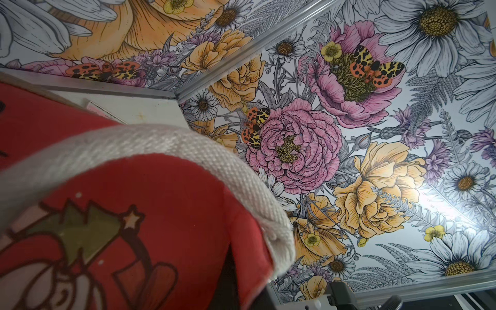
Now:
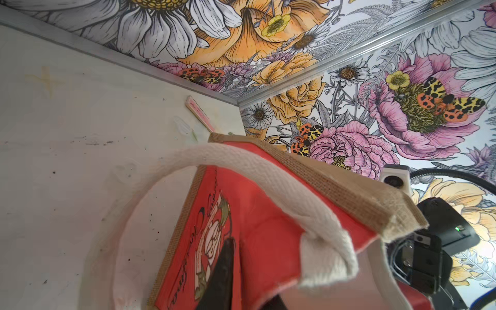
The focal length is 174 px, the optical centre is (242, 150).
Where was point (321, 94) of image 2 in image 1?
[262, 75]
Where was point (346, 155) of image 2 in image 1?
[295, 134]
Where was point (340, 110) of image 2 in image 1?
[283, 89]
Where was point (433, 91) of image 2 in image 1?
[362, 59]
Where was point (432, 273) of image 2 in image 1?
moved
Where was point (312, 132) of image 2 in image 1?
[260, 116]
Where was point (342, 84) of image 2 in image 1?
[281, 61]
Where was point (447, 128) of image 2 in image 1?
[376, 94]
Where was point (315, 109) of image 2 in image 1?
[258, 91]
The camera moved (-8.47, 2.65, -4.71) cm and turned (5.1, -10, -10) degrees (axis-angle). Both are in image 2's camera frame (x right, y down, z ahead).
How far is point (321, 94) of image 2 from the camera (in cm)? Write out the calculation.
Same point in image 1: (262, 75)
Lens distortion: small
With the camera's turn undone = (262, 75) rotated by (-5.1, 10, 10) degrees = (304, 97)
Shift in x = 304 - 321 = -17 px
Pixels from centre = 304 - 242 = 62 px
Depth = (focal length * move right - pixels from centre * move ahead) / shift = (174 * (-8.47) - 62 * (-4.71)) / (-17) = (-1473.78 - (-292.02)) / (-17) = -1181.76 / (-17) = 69.5 cm
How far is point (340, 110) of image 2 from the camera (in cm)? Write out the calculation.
Same point in image 1: (283, 89)
Lens distortion: small
With the camera's turn undone = (283, 89) rotated by (-5.1, 10, 10) degrees = (324, 114)
Shift in x = 324 - 340 = -16 px
Pixels from centre = 324 - 242 = 82 px
Depth = (focal length * move right - pixels from centre * move ahead) / shift = (174 * (-8.47) - 82 * (-4.71)) / (-16) = (-1473.78 - (-386.22)) / (-16) = -1087.56 / (-16) = 68.0 cm
